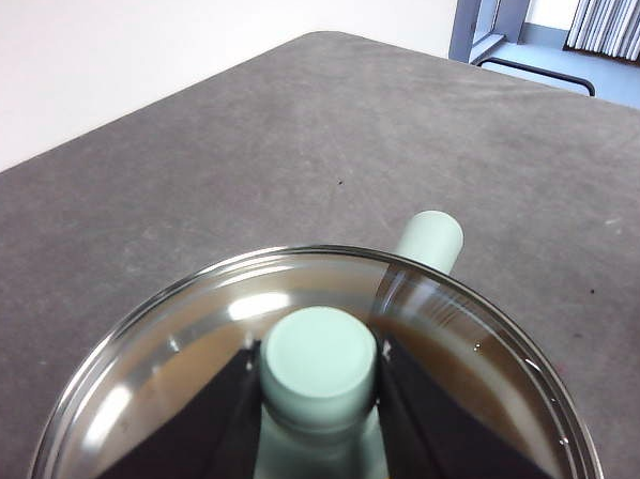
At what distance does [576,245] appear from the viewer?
430 millimetres

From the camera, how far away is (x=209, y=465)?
3.11 inches

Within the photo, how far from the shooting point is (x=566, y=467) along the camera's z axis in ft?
0.467

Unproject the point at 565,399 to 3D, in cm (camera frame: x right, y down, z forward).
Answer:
(7.6, 5.0, 15.2)

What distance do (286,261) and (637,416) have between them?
265 millimetres

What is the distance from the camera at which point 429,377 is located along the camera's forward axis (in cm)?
9.7

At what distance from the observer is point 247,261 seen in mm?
190

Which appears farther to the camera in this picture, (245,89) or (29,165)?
(245,89)

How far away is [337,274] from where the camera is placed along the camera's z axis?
19.1 centimetres

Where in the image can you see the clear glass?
[182,343]

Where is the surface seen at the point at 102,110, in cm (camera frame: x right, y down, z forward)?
(-25.4, -15.0, 56.8)

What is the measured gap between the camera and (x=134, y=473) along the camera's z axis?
71 millimetres

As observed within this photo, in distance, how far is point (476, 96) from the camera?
25.62 inches

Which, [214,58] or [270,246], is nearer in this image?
[270,246]

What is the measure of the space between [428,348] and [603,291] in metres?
0.285

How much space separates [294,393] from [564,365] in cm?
29.3

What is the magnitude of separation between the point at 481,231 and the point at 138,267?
0.300 metres

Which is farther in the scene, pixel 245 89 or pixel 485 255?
pixel 245 89
